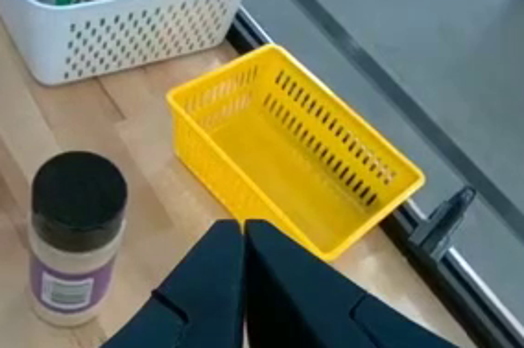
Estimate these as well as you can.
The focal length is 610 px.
Input: Say which is nearer to the lens: the purple label or the yellow bin at (301,170).
Output: purple label
Input: How wide should I open the fingers to get around the jar at (80,186)? [mm] Just the number.
Output: 43
Input: Work out how long the yellow bin at (301,170) is. [mm] Just the number.
Output: 161
Input: what depth is the jar at (80,186) at
[mm] Just the number.
Output: 281
